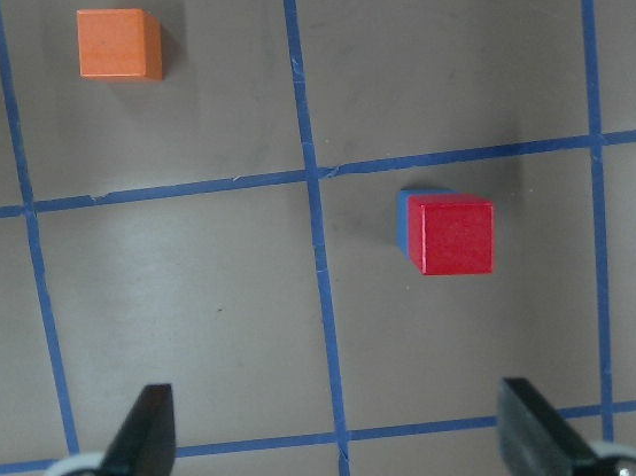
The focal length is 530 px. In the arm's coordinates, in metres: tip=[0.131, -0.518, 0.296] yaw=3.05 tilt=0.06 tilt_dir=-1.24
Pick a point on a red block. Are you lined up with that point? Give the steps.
Red block: pixel (449, 224)
Where the gripper would land: (316, 246)
Gap right in the picture ≈ 0.088 m
Gap up in the picture ≈ 0.028 m
Picture right, in the arm's axes = (cos(yaw), sin(yaw)) = (cos(3.05), sin(3.05)) = (-0.996, 0.091)
Picture up, in the arm's axes = (-sin(yaw), cos(yaw)) = (-0.091, -0.996)
Move = gap right × picture right + gap up × picture up = 0.088 × (-0.996, 0.091) + 0.028 × (-0.091, -0.996) = (-0.090, -0.020) m
Goal = tip + move = (0.131, -0.518) + (-0.090, -0.020) = (0.041, -0.538) m
Length of the move = √((-0.090)² + (-0.020)²) = 0.092 m
Lined up (within 0.02 m)? 0.092 ≥ 0.02, so no
